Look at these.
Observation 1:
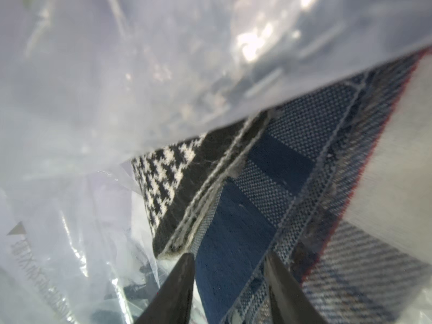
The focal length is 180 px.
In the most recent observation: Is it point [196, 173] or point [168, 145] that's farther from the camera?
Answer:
point [168, 145]
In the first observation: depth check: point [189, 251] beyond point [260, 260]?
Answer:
yes
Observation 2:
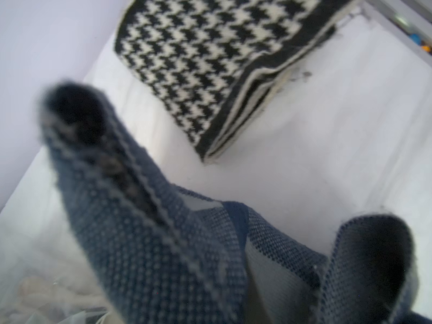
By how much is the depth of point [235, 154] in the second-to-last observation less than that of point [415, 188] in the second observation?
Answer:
3.7 cm
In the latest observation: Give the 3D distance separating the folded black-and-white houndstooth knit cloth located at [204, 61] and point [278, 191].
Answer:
15.6 cm
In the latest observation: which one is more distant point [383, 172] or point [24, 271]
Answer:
point [24, 271]
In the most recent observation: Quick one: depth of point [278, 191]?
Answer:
20.6 cm
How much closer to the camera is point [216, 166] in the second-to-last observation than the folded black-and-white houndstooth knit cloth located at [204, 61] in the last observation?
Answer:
7.1 cm
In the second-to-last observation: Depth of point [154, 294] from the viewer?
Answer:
32.6 cm
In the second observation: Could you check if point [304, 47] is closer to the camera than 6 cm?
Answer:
no
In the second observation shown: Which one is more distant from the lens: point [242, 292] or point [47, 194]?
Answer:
point [47, 194]
